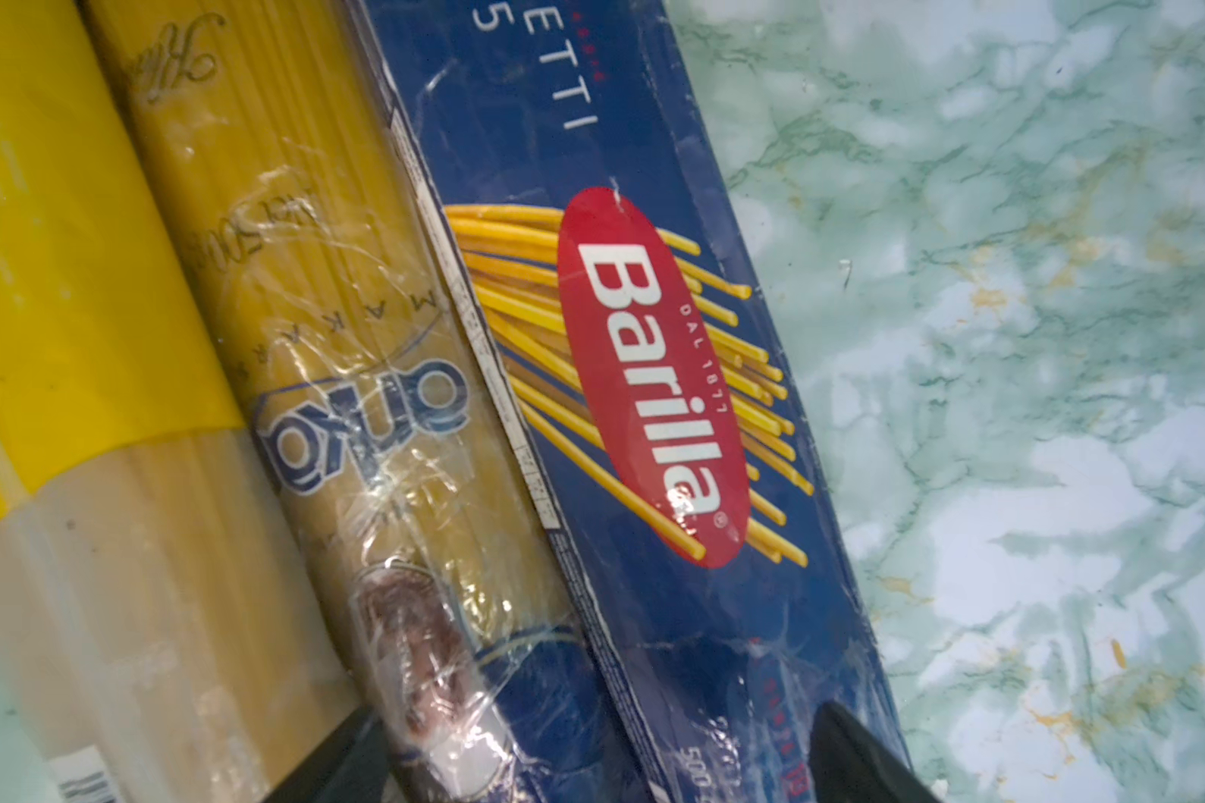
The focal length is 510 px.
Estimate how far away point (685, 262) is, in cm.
11.8
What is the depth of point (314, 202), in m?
0.110
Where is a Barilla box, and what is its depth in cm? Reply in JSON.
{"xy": [547, 121], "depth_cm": 11.1}
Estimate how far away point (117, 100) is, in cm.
10.8
